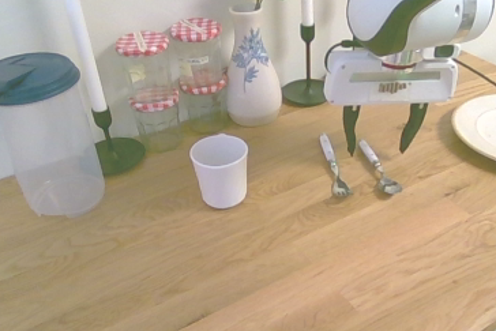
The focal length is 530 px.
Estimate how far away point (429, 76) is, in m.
0.79
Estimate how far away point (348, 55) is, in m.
0.76
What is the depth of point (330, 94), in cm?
78.1
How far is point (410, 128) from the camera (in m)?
0.85
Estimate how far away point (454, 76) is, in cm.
79.2
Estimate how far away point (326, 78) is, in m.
0.79
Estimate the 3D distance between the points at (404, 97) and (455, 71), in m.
0.08
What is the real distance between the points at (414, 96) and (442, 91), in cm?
4.3
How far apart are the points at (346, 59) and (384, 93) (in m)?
0.08
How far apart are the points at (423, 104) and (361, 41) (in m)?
0.24
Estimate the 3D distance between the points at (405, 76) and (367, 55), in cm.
6.8
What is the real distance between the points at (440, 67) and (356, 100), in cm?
13.0
